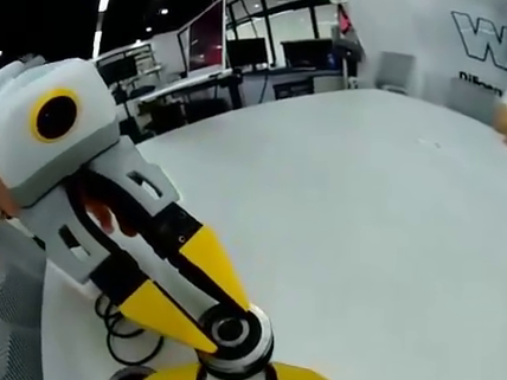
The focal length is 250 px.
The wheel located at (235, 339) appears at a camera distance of 0.105 m.
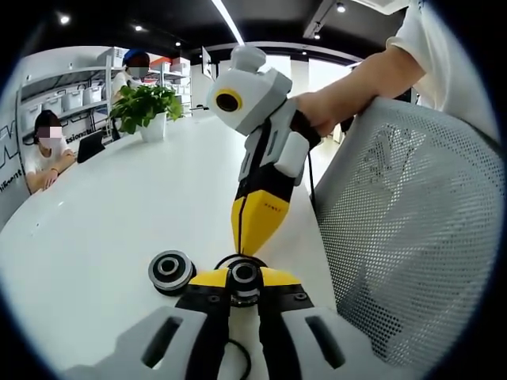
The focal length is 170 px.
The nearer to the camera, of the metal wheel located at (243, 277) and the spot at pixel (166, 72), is the metal wheel located at (243, 277).
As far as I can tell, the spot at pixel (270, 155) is 0.125 m from the camera.
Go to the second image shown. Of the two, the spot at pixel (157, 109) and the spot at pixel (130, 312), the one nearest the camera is the spot at pixel (130, 312).
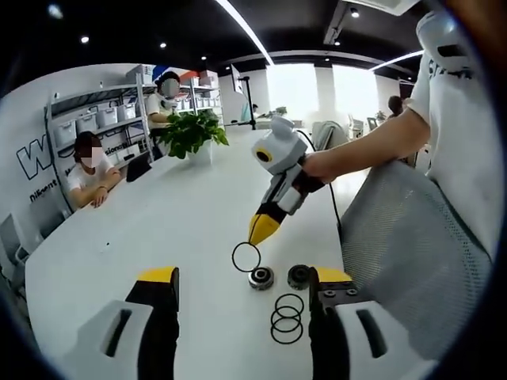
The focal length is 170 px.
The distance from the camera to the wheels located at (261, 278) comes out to 0.237 m.
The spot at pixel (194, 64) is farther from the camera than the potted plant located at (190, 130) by 2.731 m.
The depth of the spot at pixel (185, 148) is 0.787 m.
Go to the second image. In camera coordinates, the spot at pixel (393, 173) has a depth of 0.127 m.
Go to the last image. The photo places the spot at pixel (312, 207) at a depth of 0.422 m.
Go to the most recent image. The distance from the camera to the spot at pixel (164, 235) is 0.380 m.
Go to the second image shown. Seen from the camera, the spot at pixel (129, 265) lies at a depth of 0.133 m.
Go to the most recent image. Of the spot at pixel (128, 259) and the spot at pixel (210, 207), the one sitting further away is the spot at pixel (210, 207).
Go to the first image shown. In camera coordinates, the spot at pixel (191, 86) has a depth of 0.636 m.
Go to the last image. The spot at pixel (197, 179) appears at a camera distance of 0.694 m.
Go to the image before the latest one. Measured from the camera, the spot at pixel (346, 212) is 0.175 m away.
